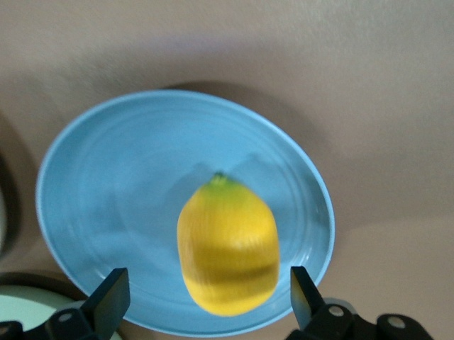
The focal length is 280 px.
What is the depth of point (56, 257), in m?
0.205
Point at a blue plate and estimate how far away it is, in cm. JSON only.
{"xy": [121, 185], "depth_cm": 20.0}
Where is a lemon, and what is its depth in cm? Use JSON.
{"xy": [227, 244], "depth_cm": 13.5}
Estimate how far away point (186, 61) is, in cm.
16.6
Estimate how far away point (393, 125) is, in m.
0.170
